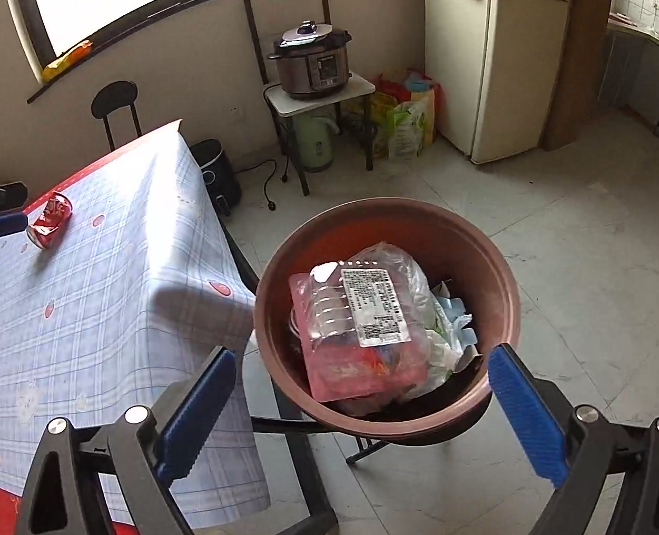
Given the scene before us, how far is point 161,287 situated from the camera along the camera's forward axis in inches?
10.45

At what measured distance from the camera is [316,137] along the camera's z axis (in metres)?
1.359

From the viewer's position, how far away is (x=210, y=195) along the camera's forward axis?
1354 millimetres

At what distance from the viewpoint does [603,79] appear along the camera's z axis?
1.264m

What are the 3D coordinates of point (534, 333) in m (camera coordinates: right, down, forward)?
(0.674, 0.226, 0.907)

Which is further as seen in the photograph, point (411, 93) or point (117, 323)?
point (411, 93)

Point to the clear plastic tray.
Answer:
[361, 322]

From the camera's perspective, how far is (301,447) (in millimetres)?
818

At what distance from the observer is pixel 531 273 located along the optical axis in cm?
103.1

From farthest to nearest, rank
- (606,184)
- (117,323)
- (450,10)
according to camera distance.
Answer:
(606,184) → (450,10) → (117,323)

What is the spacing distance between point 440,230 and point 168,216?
316 millimetres

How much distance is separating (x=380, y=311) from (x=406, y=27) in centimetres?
160.4

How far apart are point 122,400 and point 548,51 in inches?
65.99

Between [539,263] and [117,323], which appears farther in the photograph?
[539,263]

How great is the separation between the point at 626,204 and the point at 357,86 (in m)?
1.470

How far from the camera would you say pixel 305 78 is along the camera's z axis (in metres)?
1.015

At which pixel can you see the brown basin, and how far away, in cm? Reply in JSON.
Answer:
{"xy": [511, 306], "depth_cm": 27.1}

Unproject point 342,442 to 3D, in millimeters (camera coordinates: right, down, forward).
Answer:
(28, 503, 835)

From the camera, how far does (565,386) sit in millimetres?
782
